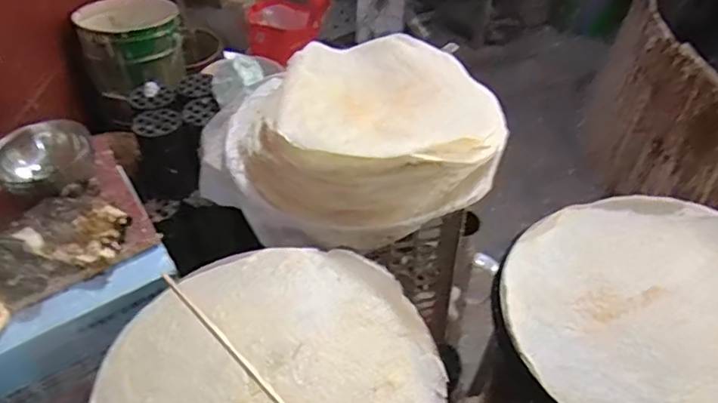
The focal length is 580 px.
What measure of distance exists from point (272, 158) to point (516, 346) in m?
0.44

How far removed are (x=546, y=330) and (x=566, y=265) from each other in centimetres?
11.5

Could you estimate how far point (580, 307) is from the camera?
72.5cm

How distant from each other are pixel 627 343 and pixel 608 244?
0.15 meters

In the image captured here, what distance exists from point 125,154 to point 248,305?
1.47m

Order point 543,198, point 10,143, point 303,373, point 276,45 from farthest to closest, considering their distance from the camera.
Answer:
point 276,45, point 543,198, point 10,143, point 303,373

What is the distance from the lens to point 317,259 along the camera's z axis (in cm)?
77.3

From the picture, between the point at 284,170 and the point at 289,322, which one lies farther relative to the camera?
the point at 284,170

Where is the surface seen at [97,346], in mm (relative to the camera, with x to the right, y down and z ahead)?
(-374, 208, 832)

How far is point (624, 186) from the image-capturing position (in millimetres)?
1951

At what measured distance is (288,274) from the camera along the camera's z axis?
75.3cm

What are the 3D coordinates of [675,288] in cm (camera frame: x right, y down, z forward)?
(40.6, 11.2, 74.6)

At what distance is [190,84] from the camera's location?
4.436 ft

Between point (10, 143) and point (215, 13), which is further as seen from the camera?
point (215, 13)

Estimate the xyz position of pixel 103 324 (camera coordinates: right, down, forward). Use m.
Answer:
(-0.363, 0.176, 0.827)

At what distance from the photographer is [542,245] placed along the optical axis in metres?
0.81

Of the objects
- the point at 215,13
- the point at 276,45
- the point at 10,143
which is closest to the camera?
the point at 10,143

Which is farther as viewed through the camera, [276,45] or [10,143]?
[276,45]

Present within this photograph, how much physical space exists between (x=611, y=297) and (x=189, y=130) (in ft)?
2.91

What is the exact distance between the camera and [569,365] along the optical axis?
2.191 feet

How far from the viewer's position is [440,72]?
1.05 m

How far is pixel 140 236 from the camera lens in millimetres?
853

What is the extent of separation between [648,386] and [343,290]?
0.37m
